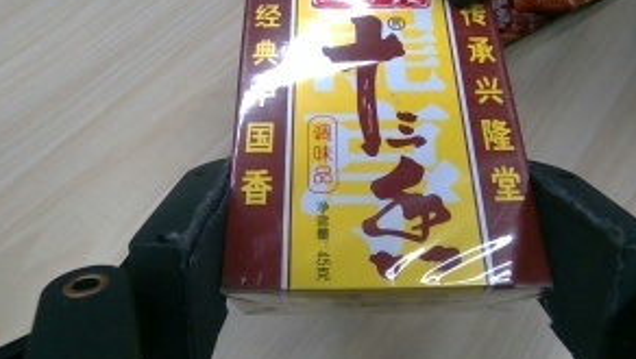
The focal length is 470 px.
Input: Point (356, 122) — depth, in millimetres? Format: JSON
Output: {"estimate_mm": 84}
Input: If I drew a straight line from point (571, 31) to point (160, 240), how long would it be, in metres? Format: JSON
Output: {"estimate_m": 0.209}
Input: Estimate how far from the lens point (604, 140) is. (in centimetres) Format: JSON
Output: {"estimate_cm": 17.5}
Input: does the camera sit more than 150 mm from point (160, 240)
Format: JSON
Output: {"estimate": false}
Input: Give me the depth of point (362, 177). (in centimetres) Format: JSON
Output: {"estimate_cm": 8.0}
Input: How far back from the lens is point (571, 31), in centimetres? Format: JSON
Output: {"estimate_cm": 20.5}
